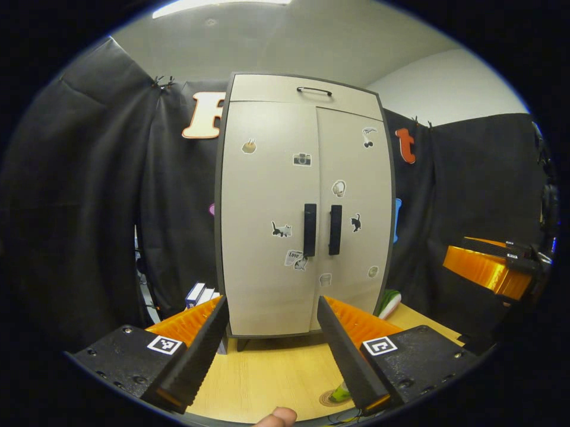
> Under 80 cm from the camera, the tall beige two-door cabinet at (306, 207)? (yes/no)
yes
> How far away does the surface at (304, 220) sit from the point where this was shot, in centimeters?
Roughly 46 cm.
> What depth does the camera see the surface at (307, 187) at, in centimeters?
Roughly 46 cm from the viewpoint.
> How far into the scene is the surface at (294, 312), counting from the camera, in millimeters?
Close to 473 mm.
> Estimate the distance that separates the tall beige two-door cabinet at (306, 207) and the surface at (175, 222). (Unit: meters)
~0.62 m
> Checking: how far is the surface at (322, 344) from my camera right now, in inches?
It's roughly 22 in from the lens.
